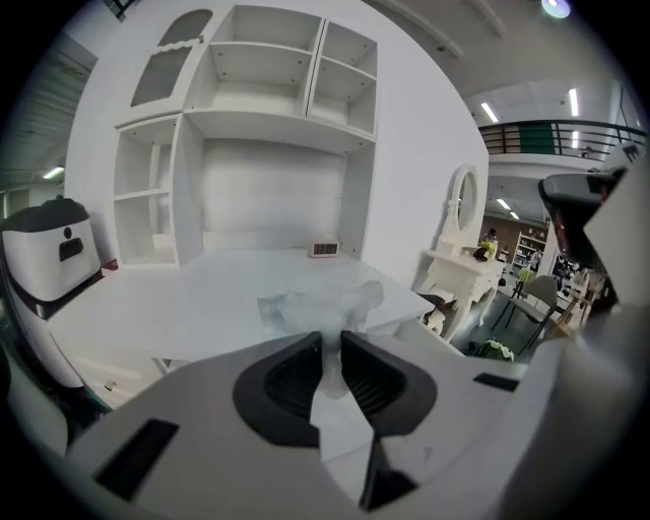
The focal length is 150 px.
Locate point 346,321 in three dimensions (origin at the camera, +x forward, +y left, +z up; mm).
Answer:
(106, -14, -46)

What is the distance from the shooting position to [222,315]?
0.251 meters

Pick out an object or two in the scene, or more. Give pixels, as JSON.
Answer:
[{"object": "mezzanine railing", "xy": [548, 131]}, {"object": "oval mirror", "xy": [464, 204]}]

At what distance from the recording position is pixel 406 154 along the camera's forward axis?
793 mm

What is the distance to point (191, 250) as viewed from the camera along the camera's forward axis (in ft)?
1.537

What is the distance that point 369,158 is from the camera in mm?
559

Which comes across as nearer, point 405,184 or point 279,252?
point 279,252

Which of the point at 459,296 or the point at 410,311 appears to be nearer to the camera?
the point at 410,311

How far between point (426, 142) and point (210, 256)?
143.8 centimetres

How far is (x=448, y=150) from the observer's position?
90.5 cm

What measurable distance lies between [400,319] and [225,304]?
374 mm

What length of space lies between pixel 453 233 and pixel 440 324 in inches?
30.41

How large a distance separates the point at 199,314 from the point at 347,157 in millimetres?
870

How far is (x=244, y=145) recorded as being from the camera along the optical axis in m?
0.553

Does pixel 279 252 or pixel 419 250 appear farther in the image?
pixel 419 250

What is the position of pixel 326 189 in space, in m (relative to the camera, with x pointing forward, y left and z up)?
(0.751, 0.005, 0.359)

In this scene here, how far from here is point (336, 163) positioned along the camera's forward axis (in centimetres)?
72.1

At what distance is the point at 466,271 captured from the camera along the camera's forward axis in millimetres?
796
